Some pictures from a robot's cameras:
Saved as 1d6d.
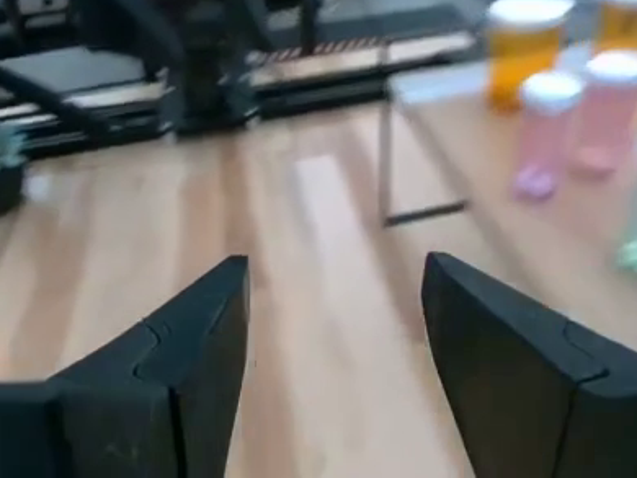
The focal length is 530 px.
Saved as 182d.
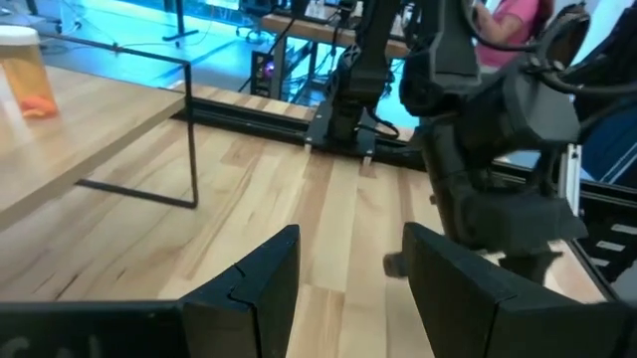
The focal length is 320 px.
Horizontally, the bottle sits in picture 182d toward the left.
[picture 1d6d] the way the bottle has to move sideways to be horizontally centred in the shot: left.
